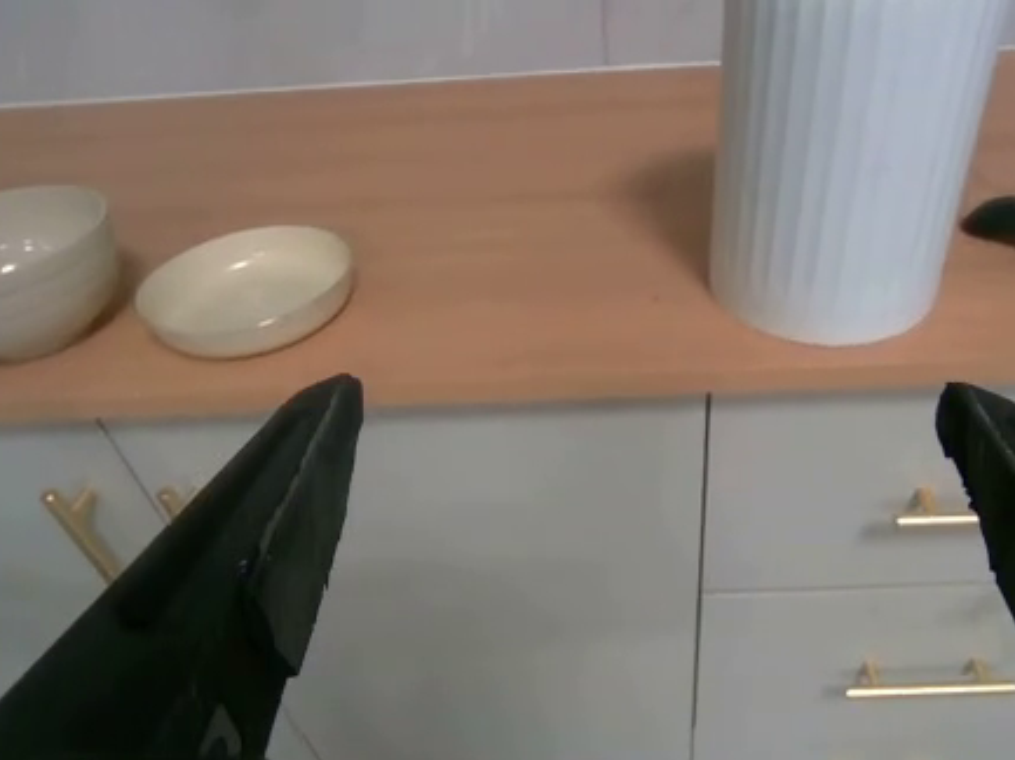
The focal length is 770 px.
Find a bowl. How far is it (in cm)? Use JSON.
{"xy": [256, 285], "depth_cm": 46.2}
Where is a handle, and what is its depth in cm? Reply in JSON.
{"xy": [981, 683], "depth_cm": 59.7}
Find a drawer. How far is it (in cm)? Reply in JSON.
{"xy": [819, 460], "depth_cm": 44.5}
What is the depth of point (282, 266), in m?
0.472
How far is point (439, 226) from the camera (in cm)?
50.9
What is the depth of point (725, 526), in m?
0.483
